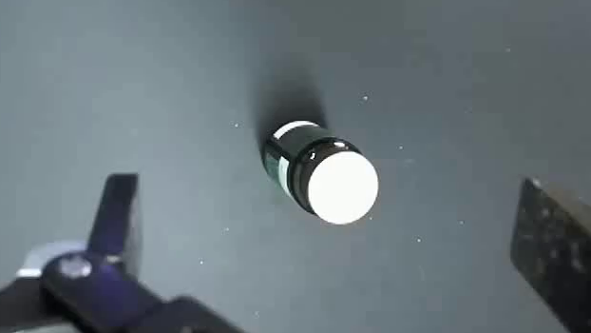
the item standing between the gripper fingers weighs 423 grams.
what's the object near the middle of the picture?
a small bottle
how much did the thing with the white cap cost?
can't tell from the photo
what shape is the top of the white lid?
round
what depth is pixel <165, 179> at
It's about 60.3 cm away.
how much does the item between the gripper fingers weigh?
it weighs 423 grams.
